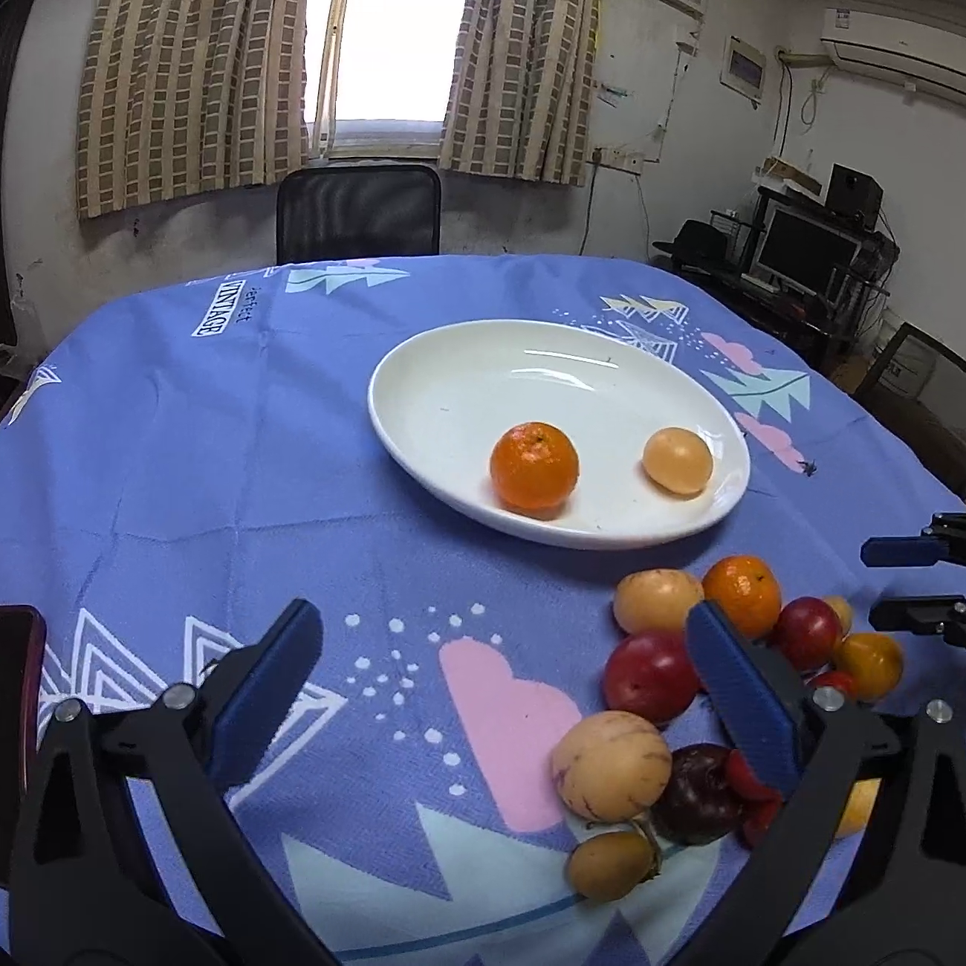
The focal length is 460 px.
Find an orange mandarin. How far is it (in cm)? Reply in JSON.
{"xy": [534, 467], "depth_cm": 22.4}
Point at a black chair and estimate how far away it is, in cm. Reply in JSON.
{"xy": [360, 212], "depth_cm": 98.0}
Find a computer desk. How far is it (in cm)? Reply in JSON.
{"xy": [790, 306], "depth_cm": 115.5}
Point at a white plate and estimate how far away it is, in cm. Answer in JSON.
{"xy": [429, 357], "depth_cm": 33.4}
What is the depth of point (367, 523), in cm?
23.0
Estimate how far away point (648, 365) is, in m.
0.371
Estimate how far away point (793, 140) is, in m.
1.250
